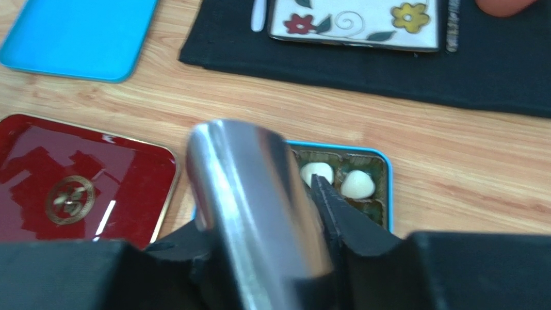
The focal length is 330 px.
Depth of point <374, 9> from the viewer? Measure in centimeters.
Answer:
42.3 centimeters
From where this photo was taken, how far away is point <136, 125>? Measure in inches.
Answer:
16.0 inches
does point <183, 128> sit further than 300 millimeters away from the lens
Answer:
yes
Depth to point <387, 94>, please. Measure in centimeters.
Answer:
39.1 centimeters
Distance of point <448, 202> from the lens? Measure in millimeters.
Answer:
354 millimeters
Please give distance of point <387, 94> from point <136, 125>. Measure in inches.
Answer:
12.0 inches
